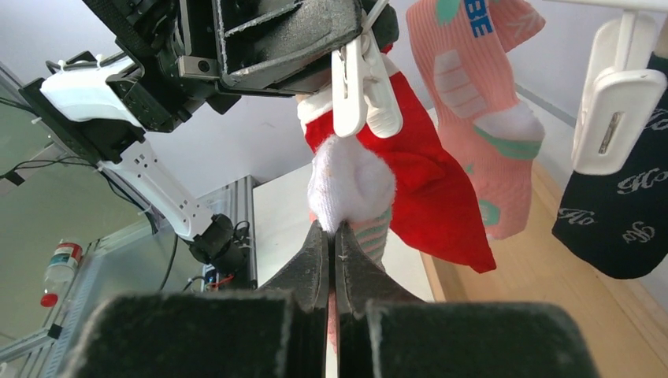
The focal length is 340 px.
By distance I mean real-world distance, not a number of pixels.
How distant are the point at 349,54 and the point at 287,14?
0.040 meters

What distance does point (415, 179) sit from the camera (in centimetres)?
23.7

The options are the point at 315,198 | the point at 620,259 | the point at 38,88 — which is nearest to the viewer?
the point at 315,198

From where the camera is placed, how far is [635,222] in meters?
0.228

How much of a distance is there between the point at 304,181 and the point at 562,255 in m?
0.565

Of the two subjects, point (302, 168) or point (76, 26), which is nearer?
point (76, 26)

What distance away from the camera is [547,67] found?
2.326ft

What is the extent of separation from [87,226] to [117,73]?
3.085ft

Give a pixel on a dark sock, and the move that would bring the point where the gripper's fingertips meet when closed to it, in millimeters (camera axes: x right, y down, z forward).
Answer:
(623,213), offset (196, 0, 78)

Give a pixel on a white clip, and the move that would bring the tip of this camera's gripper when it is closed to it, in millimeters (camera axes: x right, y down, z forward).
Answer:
(363, 78), offset (13, -63, -8)

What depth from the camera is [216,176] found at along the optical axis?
0.949 m

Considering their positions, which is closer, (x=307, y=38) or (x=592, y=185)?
(x=307, y=38)

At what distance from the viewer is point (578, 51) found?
60.8 cm

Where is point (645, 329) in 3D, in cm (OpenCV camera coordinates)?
(36.1, 16.4, 39.4)

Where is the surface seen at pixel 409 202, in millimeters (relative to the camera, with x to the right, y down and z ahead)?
(54, 10, 254)

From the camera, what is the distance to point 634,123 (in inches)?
6.72

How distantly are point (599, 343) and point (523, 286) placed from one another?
0.342ft

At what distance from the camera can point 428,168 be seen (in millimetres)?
233

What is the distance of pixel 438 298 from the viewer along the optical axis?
19.38 inches
